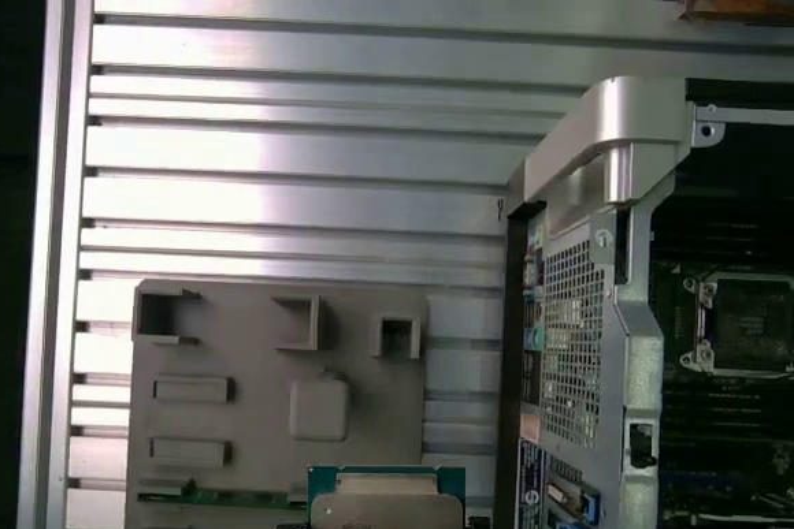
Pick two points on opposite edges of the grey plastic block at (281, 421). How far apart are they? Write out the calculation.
True size ≈ 21.6 cm
Endpoints: (131, 416), (421, 427)
Size in the image = √((421 - 131)² + (427 - 416)²) = 290 px
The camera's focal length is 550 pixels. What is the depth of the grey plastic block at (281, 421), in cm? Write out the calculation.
Depth = focal length × true size / size in the image = 550 × 21.6 / 290 = 41.0 cm
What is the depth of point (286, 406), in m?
0.404
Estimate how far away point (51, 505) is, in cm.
41.0
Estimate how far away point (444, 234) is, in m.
0.414
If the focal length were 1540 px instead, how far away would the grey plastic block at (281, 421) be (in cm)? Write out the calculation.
Depth = focal length × true size / size in the image = 1540 × 21.6 / 290 = 114.7 cm
